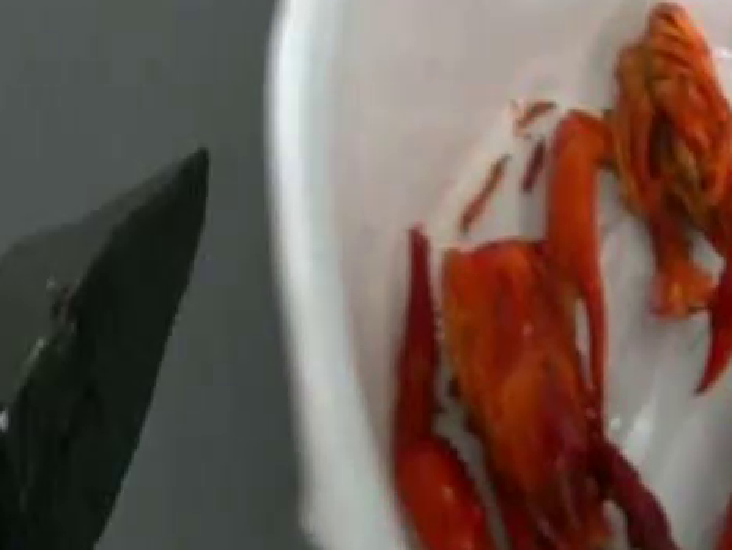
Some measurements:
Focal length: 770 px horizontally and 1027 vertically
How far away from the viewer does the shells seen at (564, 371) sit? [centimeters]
Around 16.3 centimetres.

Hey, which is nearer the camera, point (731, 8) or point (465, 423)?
Point (465, 423).

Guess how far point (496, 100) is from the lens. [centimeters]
Around 19.8 centimetres.

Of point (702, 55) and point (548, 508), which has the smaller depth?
Point (548, 508).

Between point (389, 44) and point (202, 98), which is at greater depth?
Point (202, 98).

